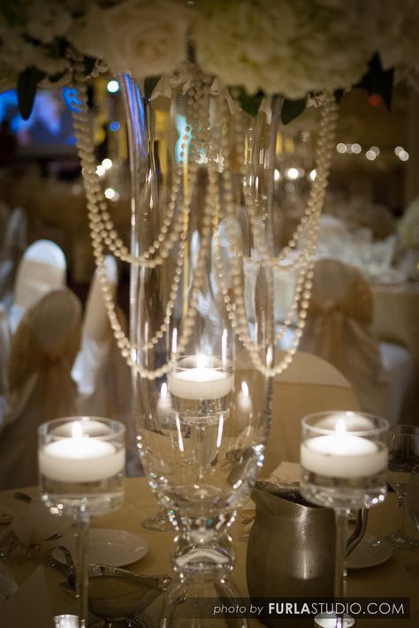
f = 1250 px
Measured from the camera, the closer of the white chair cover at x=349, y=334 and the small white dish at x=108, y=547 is the small white dish.
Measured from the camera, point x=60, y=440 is 1.75 meters away.
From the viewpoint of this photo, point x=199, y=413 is 1.97 meters away.
